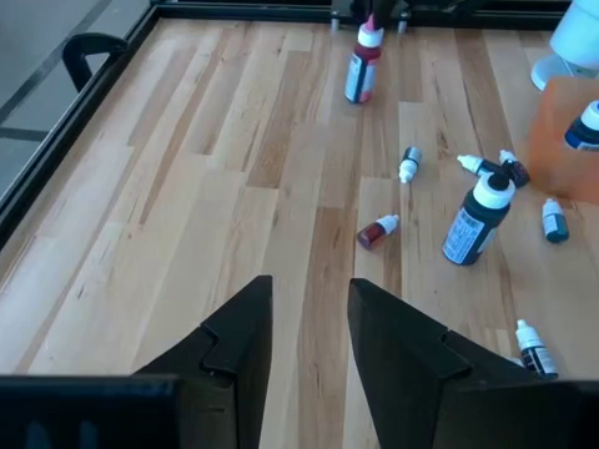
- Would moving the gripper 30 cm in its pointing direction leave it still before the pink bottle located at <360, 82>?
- Yes
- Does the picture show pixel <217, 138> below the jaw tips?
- No
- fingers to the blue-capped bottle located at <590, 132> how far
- ~38.8 cm
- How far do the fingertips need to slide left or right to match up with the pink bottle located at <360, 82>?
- Right: 8.4 cm
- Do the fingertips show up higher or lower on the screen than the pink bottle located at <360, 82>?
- Lower
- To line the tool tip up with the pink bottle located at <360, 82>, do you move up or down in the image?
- Up
